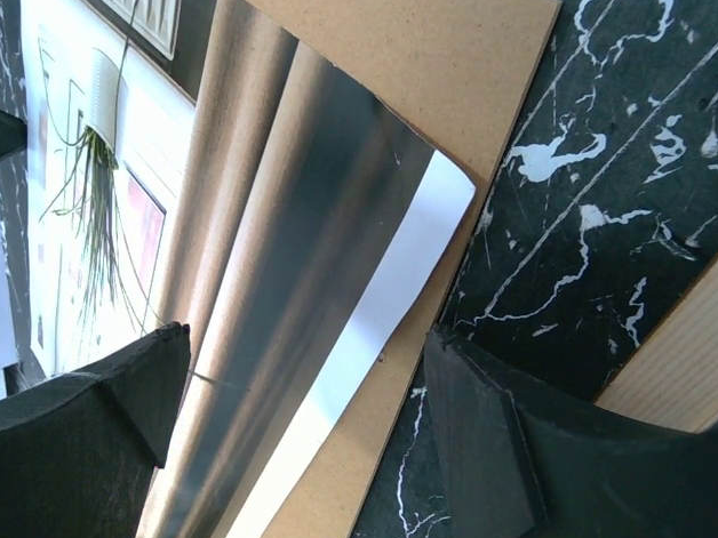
How far does the spot at pixel (301, 225) lie from the point of view of this shot (millimetres)? 176mm.
In three-dimensional space, how far apart are the spot at pixel (301, 225) and point (447, 320) (millimetres)? 62mm.
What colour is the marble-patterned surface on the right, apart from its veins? Black or very dark
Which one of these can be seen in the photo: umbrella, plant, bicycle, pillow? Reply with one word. Plant
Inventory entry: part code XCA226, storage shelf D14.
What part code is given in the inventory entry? XCA226
How far into the scene is point (352, 304), counting from the camera (millimetres)? 169mm.
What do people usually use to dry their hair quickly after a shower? A hair dryer
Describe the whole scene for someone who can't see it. Two dark gripper fingers reach in from the bottom of the view, over a flat tan board and a shiny, dark panel with a pale strip along its edge. The board rests on a dark surface with white marble-like veins, and a piece of light wood sits at the right. At the upper left, thin green stems hang from a white ribbed container near a white surface.
